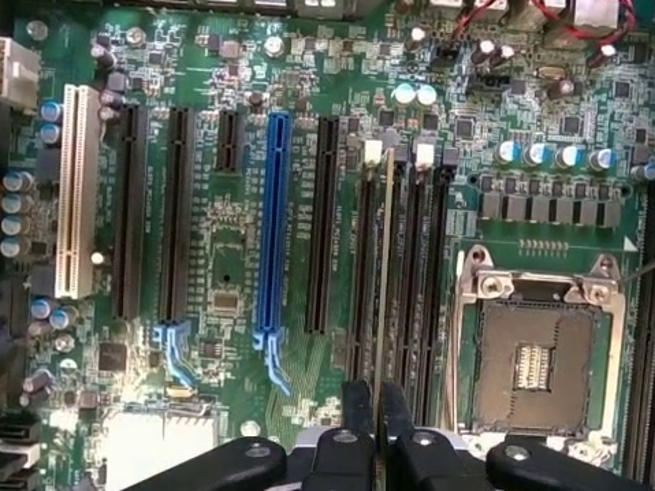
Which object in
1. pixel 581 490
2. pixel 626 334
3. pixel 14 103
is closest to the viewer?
pixel 581 490

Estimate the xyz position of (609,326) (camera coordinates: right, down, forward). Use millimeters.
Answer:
(122, 35, 232)

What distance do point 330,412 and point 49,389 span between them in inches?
4.75

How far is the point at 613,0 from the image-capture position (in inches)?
7.74

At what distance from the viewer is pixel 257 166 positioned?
227 millimetres

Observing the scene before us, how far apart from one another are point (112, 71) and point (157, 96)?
0.83 inches

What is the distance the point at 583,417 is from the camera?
232mm

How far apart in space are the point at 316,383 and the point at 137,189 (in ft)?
0.364

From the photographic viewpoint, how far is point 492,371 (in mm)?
231

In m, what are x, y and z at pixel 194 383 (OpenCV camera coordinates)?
(-0.057, 0.059, 0.231)

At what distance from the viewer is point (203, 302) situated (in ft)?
0.752

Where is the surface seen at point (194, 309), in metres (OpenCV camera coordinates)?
(-0.056, 0.027, 0.229)

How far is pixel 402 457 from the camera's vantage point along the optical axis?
0.107 metres

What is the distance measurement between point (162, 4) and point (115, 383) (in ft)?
0.528

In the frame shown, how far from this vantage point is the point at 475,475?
9.5 centimetres

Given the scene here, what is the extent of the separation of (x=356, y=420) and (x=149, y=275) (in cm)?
13.4

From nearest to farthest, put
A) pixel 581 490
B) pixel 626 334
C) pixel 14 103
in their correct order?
pixel 581 490, pixel 14 103, pixel 626 334

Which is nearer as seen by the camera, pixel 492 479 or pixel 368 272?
pixel 492 479

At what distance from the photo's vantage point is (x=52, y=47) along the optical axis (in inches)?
8.75

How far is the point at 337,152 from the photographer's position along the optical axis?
0.727 feet

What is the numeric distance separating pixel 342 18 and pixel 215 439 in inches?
7.28

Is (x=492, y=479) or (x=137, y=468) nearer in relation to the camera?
(x=492, y=479)
